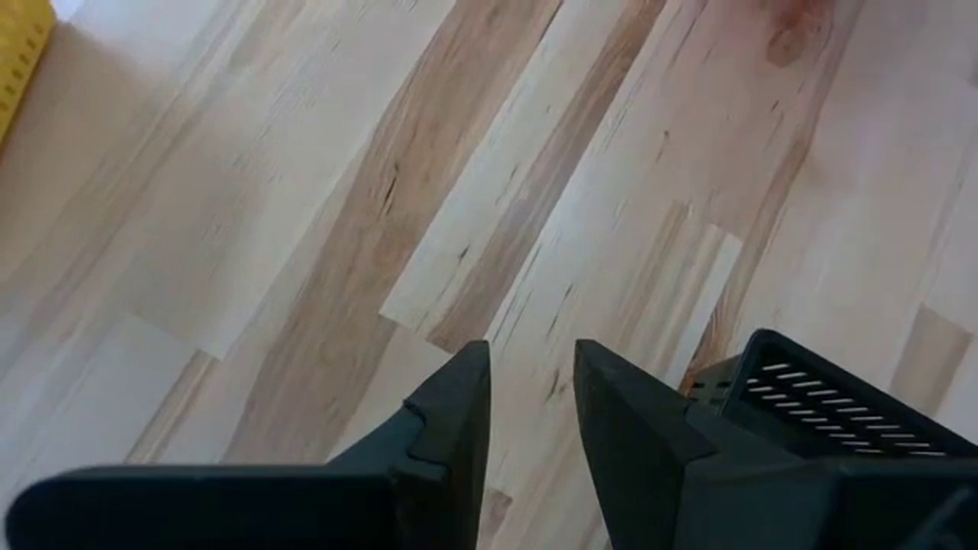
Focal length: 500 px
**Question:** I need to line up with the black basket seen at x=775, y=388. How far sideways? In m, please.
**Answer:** It comes to 0.104 meters right.

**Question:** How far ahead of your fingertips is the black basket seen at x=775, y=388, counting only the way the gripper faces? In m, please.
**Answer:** About 0.075 meters along the axis.

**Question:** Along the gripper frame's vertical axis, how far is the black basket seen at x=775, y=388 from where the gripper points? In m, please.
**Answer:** Move 0.054 meters down.

